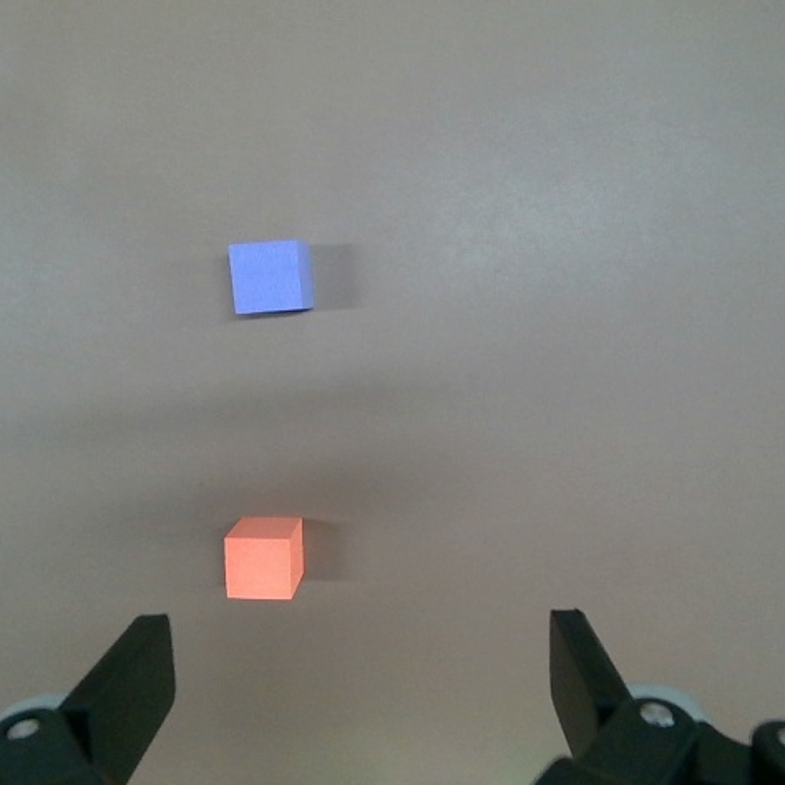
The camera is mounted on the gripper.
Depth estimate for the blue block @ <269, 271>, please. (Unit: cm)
55.1cm.
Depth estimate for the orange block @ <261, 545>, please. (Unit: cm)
59.4cm.
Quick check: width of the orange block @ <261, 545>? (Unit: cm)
7.3cm.
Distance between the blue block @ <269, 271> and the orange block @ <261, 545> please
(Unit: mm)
250mm.
